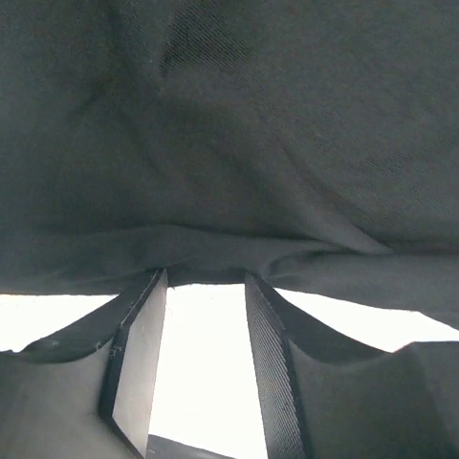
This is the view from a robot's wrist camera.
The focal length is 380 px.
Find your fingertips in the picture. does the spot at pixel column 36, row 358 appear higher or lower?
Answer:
lower
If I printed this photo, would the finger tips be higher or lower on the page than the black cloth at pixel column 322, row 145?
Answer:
lower
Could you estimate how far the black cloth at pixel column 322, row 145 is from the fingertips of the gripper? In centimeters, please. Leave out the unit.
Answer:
6.7
